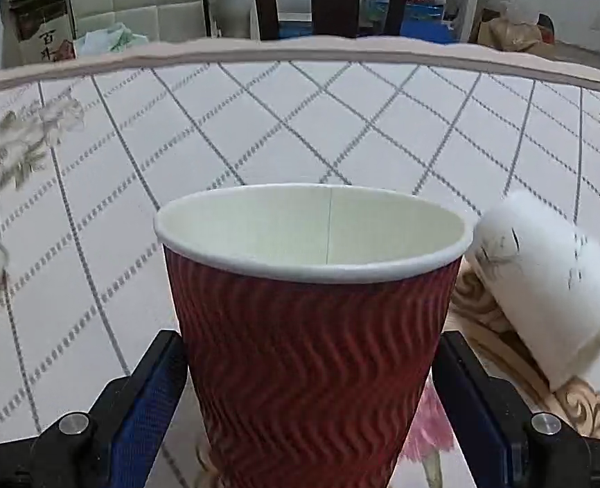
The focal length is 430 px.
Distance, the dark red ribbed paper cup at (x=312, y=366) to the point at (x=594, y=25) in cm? About 290.5 centimetres, straight-line.
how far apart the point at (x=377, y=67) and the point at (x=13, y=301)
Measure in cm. It's about 35.8 centimetres.
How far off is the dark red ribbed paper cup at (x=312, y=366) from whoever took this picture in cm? That's 8.1 centimetres.
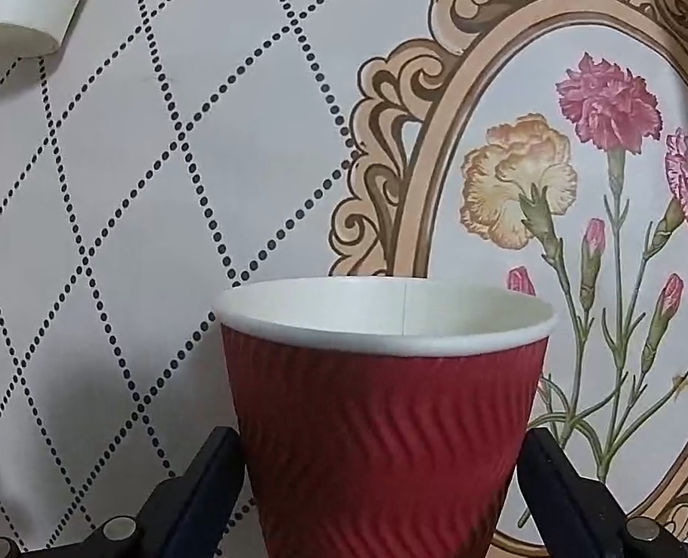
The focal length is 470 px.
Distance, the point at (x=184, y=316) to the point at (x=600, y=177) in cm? About 16.6 centimetres, straight-line.
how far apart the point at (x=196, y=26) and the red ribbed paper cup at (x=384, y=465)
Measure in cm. It's about 17.8 centimetres.
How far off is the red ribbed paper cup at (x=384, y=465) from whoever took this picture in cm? That's 8.0 centimetres.
